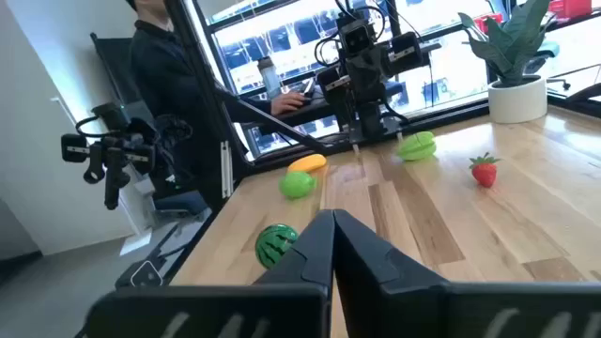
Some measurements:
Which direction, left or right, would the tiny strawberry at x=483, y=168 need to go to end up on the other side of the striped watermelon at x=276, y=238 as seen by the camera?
left
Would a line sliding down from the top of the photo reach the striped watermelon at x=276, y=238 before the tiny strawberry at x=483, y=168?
no
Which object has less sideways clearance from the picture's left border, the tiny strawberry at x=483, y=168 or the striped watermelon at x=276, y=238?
the striped watermelon
